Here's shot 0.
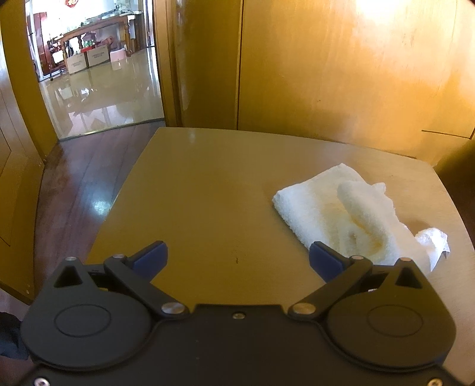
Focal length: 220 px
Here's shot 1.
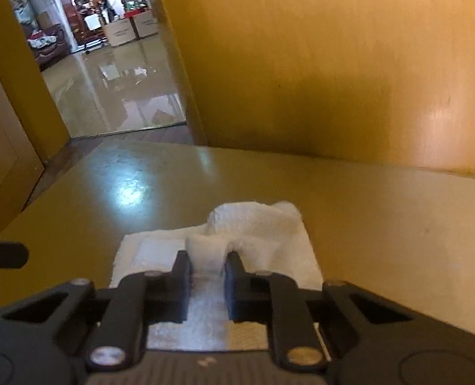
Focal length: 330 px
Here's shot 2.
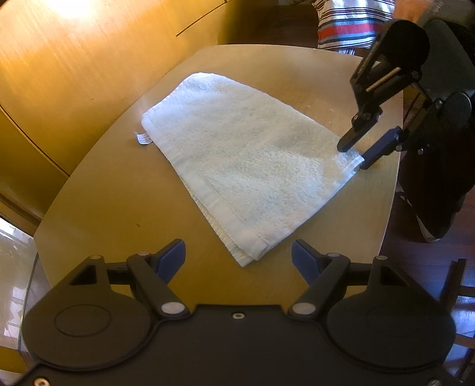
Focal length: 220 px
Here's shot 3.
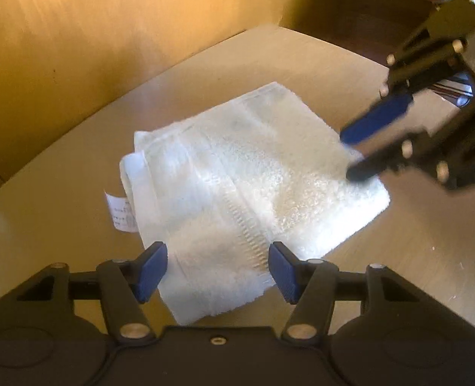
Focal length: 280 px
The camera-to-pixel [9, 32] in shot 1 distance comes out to 1.024 m.
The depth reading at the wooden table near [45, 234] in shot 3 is 0.215 m.
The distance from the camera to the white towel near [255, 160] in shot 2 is 0.226 m.
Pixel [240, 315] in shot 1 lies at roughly 0.094 m from the camera.
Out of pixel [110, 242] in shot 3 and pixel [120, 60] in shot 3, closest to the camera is pixel [110, 242] in shot 3.
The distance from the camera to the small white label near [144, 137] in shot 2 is 0.307 m.
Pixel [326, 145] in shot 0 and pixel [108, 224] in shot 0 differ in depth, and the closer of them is pixel [108, 224] in shot 0.
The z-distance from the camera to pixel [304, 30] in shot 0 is 0.326 m.
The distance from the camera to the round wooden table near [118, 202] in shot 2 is 0.255 m.
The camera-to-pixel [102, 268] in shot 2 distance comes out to 0.077 m.
